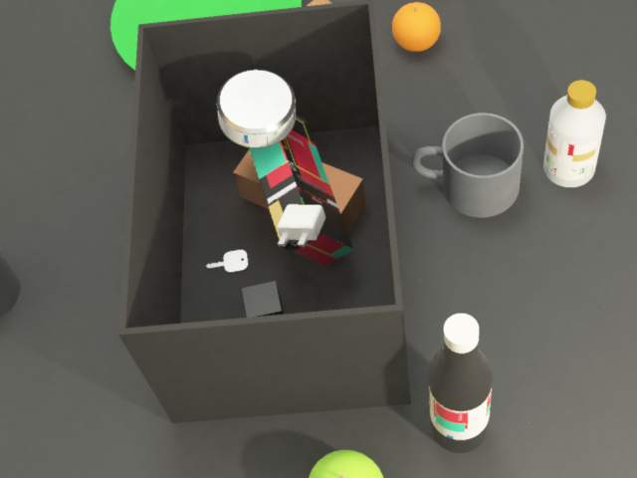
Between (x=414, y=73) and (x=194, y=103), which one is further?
(x=414, y=73)

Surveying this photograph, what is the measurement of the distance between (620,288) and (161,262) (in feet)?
1.668

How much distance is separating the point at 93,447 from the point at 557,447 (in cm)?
49.5

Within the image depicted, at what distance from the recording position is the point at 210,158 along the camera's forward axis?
1.321m

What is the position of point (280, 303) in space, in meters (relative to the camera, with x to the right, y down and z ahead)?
(-0.042, 0.071, 1.160)

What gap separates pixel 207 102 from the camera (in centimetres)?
126.5

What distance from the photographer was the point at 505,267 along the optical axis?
120.0cm

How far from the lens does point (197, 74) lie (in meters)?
1.221

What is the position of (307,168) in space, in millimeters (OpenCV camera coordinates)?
(-13, -78, 1174)

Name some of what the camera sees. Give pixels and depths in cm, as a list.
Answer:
- cube [262,300]: 116.3 cm
- box [302,184]: 113.8 cm

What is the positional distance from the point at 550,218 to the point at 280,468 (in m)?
0.427

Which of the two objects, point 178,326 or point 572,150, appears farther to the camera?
point 572,150

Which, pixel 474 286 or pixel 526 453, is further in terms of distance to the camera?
pixel 474 286

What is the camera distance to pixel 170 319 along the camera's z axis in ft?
3.786

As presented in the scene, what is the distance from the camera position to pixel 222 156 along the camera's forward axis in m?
1.321

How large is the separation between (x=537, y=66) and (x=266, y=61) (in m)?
0.369

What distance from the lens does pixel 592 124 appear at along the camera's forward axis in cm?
115.7

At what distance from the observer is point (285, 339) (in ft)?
3.212
